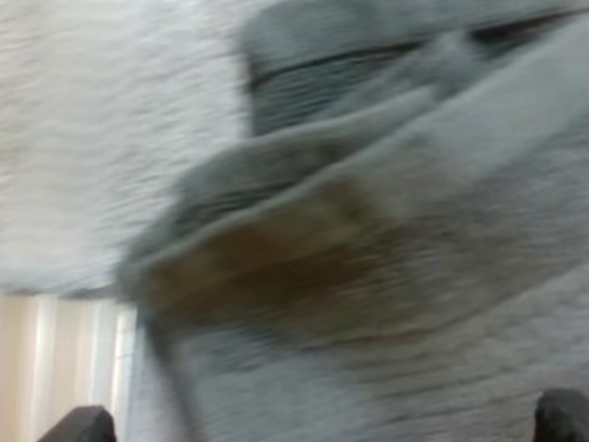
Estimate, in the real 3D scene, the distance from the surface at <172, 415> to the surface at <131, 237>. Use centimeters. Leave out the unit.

5.9

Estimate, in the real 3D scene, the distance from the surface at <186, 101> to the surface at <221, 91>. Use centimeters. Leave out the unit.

1.2

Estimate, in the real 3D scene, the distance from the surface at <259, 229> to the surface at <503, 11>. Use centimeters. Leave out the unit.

8.5

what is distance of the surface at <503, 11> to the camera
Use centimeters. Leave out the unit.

21.6

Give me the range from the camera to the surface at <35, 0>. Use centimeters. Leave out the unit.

26.6

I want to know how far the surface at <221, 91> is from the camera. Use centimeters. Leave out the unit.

26.6

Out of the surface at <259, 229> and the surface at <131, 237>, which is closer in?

surface at <259, 229>

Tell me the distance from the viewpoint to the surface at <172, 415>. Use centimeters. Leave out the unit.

24.6

